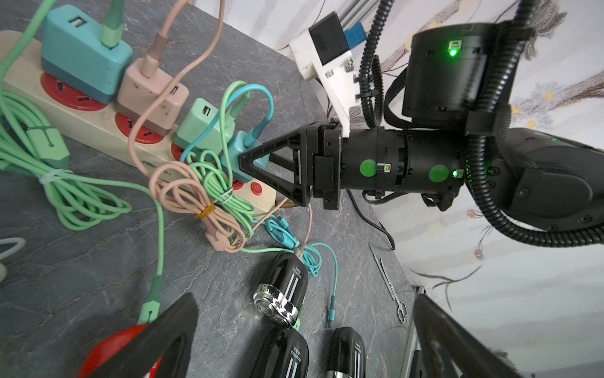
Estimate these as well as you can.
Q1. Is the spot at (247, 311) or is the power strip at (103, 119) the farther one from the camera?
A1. spot at (247, 311)

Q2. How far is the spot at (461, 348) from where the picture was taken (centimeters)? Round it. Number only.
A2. 7

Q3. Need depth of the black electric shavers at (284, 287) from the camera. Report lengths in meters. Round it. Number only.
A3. 0.23

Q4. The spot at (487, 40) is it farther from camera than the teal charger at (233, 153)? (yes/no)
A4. No

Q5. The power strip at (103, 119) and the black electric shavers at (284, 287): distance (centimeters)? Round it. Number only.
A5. 22

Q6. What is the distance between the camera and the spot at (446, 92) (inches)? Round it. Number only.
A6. 6

